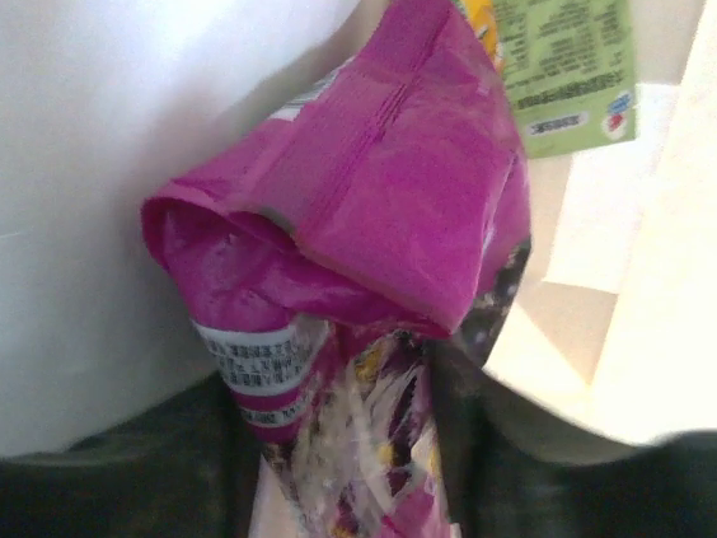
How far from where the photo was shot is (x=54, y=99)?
8.7 centimetres

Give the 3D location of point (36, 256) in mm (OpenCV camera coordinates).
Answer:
(-57, -2, 90)

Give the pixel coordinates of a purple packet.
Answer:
(371, 215)

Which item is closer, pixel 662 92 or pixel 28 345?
pixel 28 345

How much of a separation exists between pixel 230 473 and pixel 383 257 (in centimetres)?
4.9

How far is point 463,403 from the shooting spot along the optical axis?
3.52 inches

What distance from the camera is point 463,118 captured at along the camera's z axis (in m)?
0.11

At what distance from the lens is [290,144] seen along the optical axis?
90mm

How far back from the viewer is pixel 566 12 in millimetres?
238

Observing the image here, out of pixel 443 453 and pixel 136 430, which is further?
pixel 443 453

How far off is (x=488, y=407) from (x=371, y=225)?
3.8cm

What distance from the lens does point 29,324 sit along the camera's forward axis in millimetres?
92

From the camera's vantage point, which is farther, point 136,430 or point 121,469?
point 136,430

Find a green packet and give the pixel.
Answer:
(562, 62)

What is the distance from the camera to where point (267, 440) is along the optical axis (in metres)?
0.10

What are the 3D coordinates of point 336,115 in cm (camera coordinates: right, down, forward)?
(-0.4, -3.0, 9.8)

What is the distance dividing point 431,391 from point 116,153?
0.287 feet

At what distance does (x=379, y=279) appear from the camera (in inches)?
3.29

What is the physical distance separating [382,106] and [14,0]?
0.209 ft
